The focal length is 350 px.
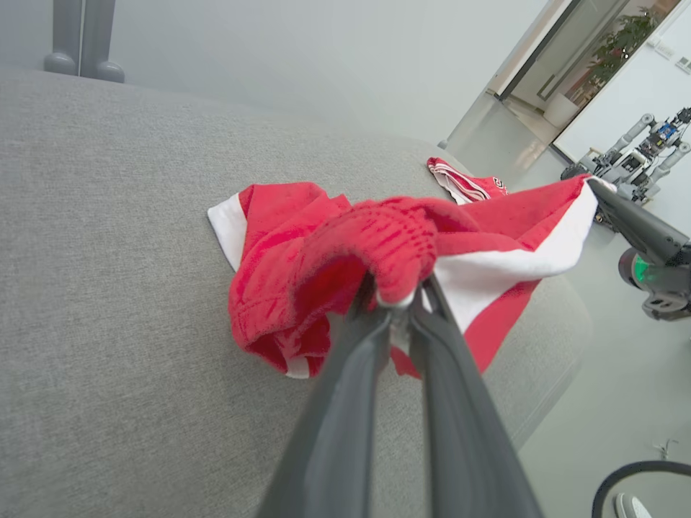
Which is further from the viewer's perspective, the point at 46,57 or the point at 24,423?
the point at 46,57

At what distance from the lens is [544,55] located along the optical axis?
3.480 m

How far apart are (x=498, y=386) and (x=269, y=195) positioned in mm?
281

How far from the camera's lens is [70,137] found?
28.5 centimetres

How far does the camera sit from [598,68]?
10.501 ft

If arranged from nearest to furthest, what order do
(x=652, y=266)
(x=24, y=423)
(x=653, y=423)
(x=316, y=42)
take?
(x=24, y=423) → (x=652, y=266) → (x=316, y=42) → (x=653, y=423)

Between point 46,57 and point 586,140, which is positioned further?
point 586,140

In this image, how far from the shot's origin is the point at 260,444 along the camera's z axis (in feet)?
0.692

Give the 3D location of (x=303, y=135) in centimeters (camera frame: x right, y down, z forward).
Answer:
(-5.3, -16.4, 46.2)

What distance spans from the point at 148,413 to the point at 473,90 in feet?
3.836

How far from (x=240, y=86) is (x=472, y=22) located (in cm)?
60.6

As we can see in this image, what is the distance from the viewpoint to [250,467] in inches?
7.96

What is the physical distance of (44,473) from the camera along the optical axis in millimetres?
165

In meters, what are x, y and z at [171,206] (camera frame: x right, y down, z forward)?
(-0.132, -0.041, 0.283)

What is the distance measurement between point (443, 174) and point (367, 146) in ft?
0.436

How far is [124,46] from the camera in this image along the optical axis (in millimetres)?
591

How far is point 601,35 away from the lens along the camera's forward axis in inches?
123.83

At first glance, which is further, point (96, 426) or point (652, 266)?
point (652, 266)

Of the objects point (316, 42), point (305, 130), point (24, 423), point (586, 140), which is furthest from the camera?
point (586, 140)

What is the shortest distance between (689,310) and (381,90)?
0.844 m

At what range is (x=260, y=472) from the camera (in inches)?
7.99

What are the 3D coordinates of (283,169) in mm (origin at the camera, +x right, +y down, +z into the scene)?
(-64, -96, 378)

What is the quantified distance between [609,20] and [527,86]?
0.950m
